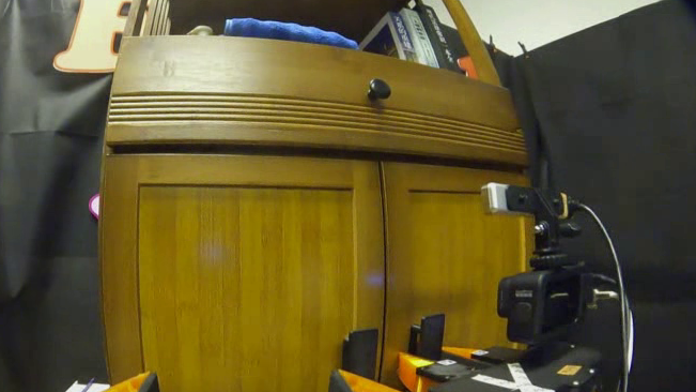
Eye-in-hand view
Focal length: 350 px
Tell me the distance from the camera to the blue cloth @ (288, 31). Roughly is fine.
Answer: 37 centimetres
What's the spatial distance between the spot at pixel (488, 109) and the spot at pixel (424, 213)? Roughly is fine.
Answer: 23 centimetres
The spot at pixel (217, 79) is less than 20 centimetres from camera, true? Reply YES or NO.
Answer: NO
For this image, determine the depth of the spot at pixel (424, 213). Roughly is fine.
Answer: 36 centimetres
